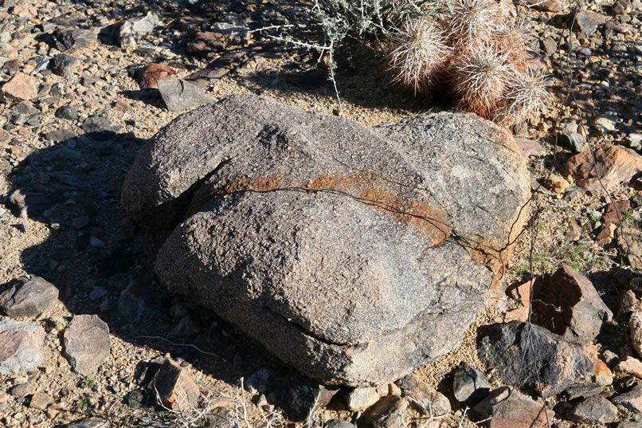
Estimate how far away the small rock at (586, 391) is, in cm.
319.1
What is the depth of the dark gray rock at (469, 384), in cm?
318.6
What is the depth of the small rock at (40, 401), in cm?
304.3
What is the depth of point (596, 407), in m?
3.104
